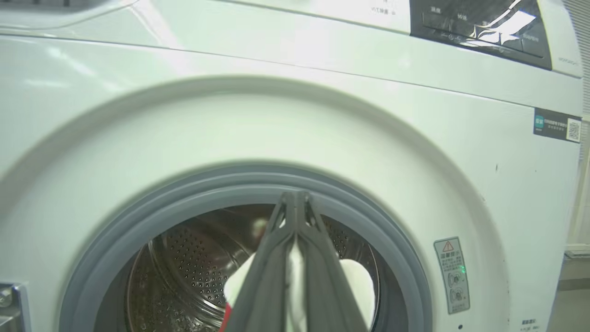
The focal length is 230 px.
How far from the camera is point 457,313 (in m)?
0.18

